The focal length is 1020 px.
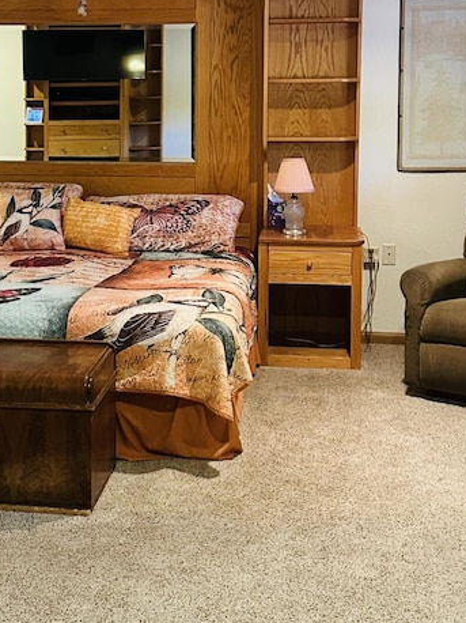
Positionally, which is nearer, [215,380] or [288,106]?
[215,380]

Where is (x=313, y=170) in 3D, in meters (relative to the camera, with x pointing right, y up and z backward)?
(0.45, 0.78, -5.67)

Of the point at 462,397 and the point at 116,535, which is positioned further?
the point at 462,397

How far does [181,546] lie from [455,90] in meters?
3.29

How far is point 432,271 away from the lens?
4898mm

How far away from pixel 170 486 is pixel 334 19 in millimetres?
2728

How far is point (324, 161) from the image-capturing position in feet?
18.5

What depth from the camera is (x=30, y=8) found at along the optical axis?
5.57 metres

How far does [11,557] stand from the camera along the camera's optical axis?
10.4ft

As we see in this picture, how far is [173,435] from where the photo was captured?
3.92 meters

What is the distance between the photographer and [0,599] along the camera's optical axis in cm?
292

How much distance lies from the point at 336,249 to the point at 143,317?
158 cm

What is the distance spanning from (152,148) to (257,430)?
1997 millimetres

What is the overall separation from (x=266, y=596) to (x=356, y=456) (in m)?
1.19

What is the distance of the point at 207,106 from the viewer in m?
5.64

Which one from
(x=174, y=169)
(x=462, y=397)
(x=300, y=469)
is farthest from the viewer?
(x=174, y=169)

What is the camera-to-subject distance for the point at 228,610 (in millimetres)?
2915

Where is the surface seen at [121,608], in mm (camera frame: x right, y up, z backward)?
(-311, -817, -2899)

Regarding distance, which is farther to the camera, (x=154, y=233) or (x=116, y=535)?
(x=154, y=233)

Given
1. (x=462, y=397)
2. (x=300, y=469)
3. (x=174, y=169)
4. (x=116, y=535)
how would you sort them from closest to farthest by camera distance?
1. (x=116, y=535)
2. (x=300, y=469)
3. (x=462, y=397)
4. (x=174, y=169)

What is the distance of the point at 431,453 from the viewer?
414cm

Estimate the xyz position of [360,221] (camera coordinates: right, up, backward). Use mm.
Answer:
(717, 511, -5766)

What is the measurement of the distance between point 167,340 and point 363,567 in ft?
3.59
